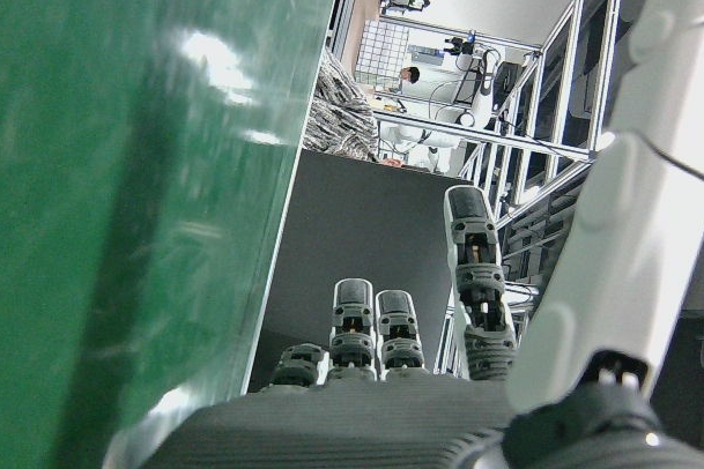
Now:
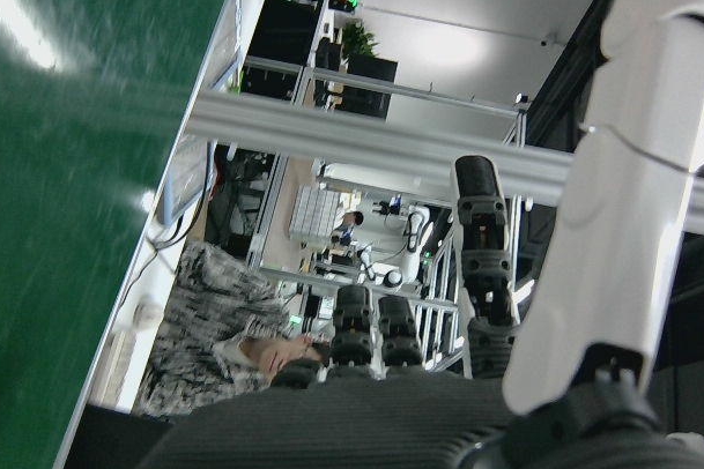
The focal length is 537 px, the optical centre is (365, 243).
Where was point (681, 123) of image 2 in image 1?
moved
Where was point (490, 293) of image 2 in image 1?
moved
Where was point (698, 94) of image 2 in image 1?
moved
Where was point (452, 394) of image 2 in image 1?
on the gripper
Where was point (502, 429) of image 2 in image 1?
on the gripper
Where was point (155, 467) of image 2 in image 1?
on the gripper
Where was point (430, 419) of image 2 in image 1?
on the gripper
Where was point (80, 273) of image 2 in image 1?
out of view
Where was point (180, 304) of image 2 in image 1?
hidden
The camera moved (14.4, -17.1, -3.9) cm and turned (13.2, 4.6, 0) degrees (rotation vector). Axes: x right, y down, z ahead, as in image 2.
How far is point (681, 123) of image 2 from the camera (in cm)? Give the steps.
In image 1: it moved, so can't triangulate
Estimated depth ≈ 7.1 cm
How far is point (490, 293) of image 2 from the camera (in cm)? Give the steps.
In image 1: it moved, so can't triangulate
Estimated depth ≈ 18.3 cm
